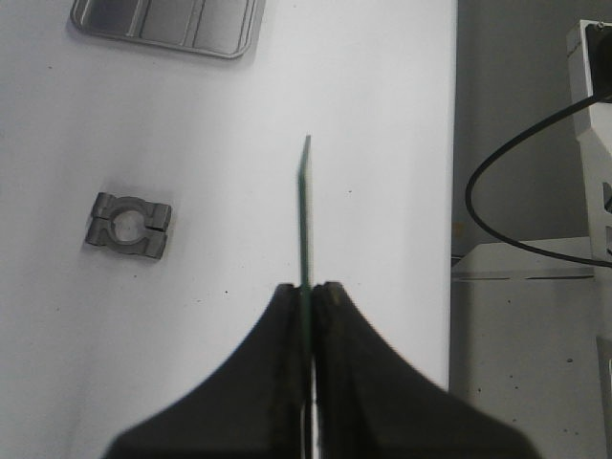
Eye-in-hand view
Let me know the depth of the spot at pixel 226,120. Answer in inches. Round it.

Close to 15 in.

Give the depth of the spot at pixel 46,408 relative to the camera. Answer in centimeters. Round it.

About 30 cm from the camera.

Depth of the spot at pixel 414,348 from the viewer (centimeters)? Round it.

Close to 34 cm.

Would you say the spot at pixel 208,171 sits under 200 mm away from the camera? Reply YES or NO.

NO

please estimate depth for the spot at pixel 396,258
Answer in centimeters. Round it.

35 cm, roughly.

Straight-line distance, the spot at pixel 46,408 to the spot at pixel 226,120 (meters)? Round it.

0.23 m

